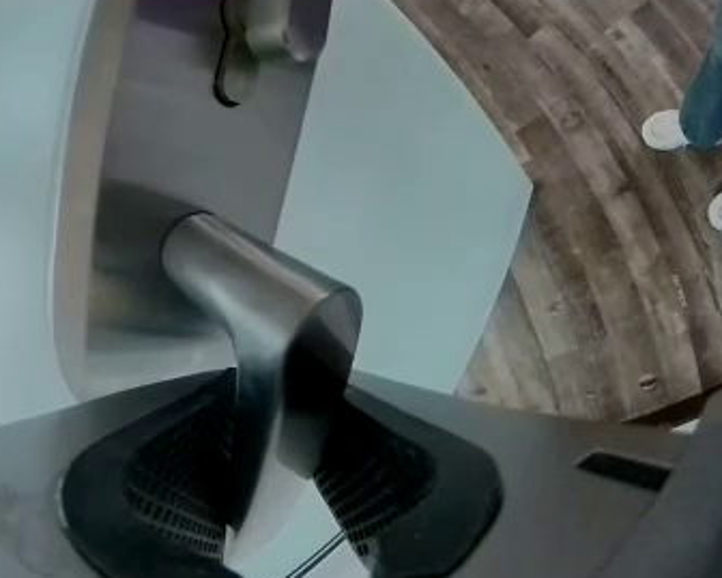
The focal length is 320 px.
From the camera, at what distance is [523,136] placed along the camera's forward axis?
868mm

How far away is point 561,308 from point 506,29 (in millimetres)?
828

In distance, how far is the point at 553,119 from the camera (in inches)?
32.21

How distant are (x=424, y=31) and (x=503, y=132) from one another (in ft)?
1.50

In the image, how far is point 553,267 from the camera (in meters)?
0.90

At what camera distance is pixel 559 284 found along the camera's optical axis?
0.90m

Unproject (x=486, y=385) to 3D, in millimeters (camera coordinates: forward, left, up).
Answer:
(1042, -389, -301)

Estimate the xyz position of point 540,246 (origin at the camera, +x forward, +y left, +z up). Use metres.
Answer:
(0.909, -0.506, 0.101)

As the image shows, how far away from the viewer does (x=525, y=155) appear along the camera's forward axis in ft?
2.88

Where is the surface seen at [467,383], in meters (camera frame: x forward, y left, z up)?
(1.071, -0.337, -0.300)

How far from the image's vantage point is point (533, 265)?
3.043 feet

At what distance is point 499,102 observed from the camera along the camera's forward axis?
87.7 cm

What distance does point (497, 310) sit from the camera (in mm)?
997

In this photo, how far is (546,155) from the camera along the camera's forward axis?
0.85m
